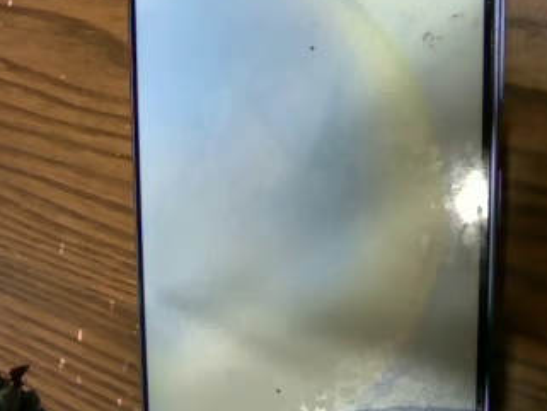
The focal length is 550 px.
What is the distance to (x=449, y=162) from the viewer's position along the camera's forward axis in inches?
3.94

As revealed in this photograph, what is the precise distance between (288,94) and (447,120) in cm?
3.2

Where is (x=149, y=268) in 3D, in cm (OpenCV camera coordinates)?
(-2.9, 1.5, 13.1)

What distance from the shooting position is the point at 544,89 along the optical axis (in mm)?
94

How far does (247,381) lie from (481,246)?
0.192 ft

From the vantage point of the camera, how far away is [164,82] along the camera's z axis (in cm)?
12.4

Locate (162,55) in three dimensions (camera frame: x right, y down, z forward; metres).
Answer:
(-0.024, -0.033, 0.123)

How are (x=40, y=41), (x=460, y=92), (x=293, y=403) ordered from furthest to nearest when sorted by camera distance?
(x=40, y=41), (x=293, y=403), (x=460, y=92)

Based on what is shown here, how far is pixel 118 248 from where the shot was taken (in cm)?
13.8

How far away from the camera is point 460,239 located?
10.1 centimetres

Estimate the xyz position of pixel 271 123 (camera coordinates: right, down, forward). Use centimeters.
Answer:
(0.0, -1.7, 11.4)

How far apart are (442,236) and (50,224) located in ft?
0.331

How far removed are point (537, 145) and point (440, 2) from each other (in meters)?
0.031

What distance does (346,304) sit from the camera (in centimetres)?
11.1

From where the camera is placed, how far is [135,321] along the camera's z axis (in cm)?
13.8

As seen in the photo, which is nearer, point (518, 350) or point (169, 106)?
point (518, 350)

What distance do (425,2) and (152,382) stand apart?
0.342 ft

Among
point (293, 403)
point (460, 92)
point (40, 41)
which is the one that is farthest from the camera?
point (40, 41)

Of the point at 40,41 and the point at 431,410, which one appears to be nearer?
the point at 431,410

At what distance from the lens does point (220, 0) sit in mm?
116

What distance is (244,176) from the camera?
4.63 inches

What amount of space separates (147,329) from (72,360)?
3.0 centimetres

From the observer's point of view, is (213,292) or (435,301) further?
(213,292)
